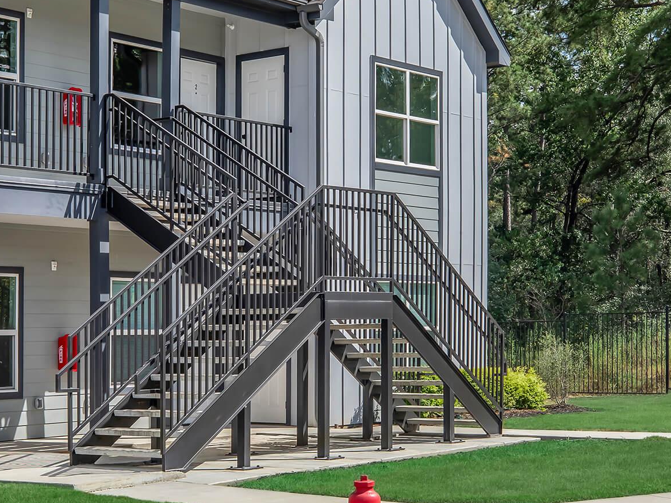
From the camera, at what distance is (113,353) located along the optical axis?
17.8 m

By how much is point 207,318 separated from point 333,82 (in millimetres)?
6922

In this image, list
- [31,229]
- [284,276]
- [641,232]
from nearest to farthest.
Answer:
[284,276]
[31,229]
[641,232]

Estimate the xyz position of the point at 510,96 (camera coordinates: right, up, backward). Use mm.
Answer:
(5513, 4878, -41434)

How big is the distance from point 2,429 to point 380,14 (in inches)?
352

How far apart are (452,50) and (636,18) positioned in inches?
914

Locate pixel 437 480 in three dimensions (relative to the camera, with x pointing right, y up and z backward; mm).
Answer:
(993, -2247, -12872)

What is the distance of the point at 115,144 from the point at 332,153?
4173 mm

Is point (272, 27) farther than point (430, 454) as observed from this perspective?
Yes

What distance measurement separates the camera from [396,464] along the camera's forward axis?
14357mm

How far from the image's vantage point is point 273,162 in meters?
20.0

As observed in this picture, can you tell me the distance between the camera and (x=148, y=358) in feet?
52.5

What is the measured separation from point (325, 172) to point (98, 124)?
14.3ft

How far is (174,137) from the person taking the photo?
16724mm

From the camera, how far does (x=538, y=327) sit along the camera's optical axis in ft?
109

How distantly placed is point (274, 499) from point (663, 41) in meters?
28.1

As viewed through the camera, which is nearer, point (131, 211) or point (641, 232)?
point (131, 211)

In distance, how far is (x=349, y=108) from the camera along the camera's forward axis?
20.5m

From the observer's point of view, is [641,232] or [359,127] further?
[641,232]

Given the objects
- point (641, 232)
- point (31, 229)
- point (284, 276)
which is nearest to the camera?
point (284, 276)

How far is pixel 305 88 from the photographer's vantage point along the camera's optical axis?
20078 millimetres

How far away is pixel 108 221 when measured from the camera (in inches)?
658

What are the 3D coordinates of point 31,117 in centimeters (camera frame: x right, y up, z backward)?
(-376, 166, -1597)
